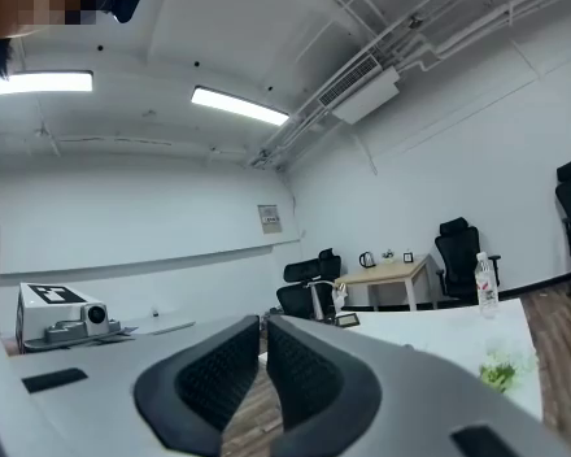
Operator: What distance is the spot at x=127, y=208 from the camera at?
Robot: around 2188 millimeters
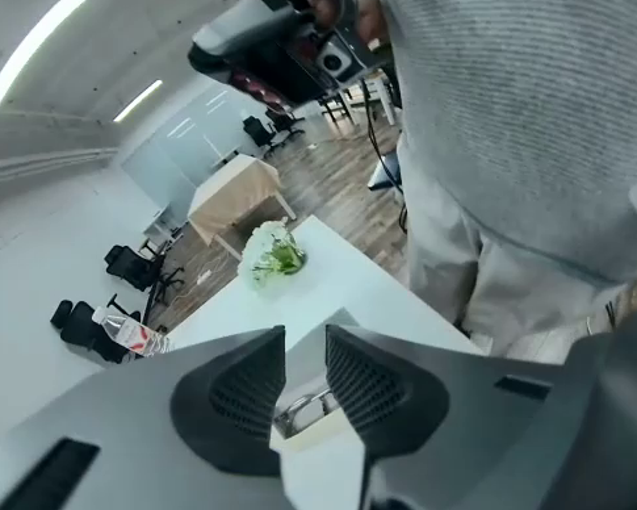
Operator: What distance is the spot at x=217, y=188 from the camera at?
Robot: around 1624 millimeters
